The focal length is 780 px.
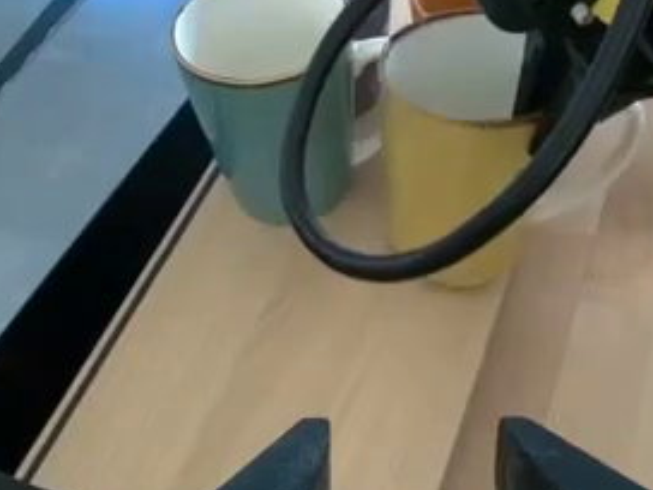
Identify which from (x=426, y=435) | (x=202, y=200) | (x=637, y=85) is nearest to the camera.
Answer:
(x=637, y=85)

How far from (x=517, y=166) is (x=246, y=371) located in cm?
17.8

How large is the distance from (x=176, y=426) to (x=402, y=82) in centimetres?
20.9

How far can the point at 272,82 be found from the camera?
1.275 feet

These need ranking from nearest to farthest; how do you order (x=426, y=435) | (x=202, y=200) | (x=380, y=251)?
(x=426, y=435)
(x=380, y=251)
(x=202, y=200)

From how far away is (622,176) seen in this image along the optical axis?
0.541m

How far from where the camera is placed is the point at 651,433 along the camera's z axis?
0.418 metres

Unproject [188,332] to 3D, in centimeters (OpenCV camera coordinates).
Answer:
(-7.8, 5.0, 43.9)

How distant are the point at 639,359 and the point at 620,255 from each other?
0.255 feet

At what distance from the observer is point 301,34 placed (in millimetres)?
403

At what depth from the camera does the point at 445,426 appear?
15.33 inches

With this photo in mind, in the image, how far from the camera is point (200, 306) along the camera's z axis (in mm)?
450

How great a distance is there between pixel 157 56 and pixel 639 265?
69.63 inches

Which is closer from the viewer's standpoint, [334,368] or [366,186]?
[334,368]

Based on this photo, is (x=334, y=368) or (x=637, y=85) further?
(x=334, y=368)

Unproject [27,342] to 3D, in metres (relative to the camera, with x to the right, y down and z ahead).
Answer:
(-0.261, 0.086, 0.677)

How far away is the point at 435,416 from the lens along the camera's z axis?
0.393 meters

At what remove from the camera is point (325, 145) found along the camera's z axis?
0.436 meters

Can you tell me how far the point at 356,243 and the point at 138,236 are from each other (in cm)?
33.6

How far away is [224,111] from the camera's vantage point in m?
0.412

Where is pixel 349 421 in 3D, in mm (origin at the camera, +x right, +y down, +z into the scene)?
(12, 91, 396)

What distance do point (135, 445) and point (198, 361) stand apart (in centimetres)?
5.7
